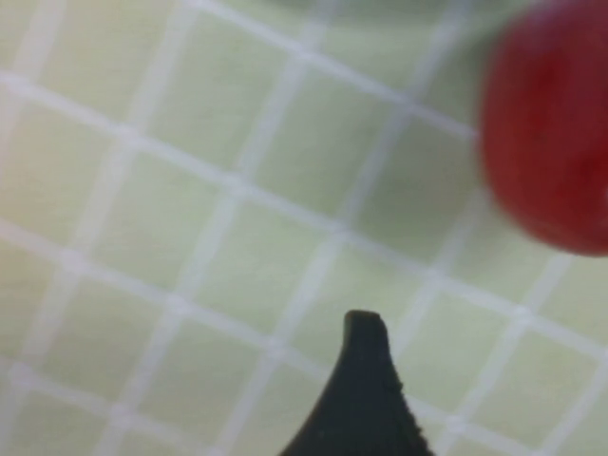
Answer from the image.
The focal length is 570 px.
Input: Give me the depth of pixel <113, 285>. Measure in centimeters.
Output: 20.4
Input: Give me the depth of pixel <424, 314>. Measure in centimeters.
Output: 20.9
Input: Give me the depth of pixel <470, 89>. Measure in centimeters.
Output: 19.0
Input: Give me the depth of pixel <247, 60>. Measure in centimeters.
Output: 18.7
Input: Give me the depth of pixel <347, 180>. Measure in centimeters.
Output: 19.7
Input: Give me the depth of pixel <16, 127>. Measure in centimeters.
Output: 19.1
